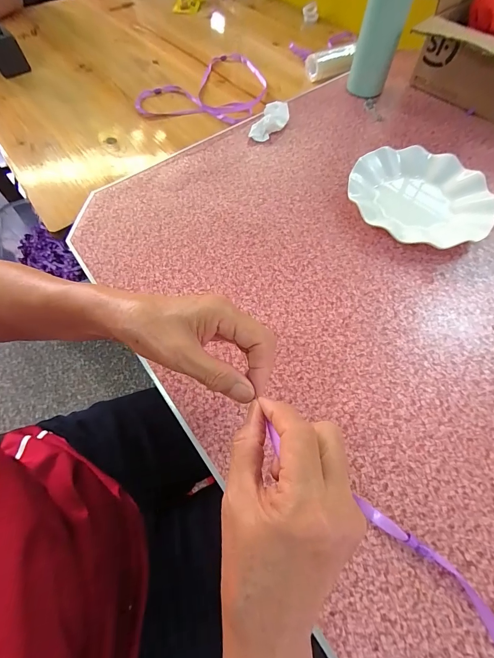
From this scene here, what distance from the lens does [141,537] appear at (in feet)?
1.314

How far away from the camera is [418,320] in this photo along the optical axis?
36.2 cm

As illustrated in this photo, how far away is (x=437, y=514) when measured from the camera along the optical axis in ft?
0.952

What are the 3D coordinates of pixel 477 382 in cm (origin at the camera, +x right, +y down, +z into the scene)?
(23.1, 4.9, 33.6)

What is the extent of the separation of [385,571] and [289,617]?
0.131m

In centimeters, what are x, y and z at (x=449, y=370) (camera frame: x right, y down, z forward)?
(20.7, 3.9, 34.0)

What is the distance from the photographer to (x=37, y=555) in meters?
0.260

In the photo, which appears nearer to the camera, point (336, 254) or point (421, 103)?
point (336, 254)

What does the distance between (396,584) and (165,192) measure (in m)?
0.495

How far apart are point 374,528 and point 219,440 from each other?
14.4 centimetres

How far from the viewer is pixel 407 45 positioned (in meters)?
0.566

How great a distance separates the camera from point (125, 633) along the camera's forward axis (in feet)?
1.177

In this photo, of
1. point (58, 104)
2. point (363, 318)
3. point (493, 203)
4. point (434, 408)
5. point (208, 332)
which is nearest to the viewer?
point (208, 332)

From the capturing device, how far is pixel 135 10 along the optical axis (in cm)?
76.0

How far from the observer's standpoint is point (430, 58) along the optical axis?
1.620 ft

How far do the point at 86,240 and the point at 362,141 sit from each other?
455 millimetres

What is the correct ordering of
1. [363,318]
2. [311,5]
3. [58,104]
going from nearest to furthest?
[363,318] < [58,104] < [311,5]

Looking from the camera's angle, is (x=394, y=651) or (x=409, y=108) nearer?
(x=394, y=651)

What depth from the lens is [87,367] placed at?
1.093 m

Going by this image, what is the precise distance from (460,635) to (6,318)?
0.450m

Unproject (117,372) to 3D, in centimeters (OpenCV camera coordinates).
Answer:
(-44.6, 13.6, 109.1)

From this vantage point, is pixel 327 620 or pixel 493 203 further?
pixel 493 203

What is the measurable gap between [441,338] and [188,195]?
14.66 inches
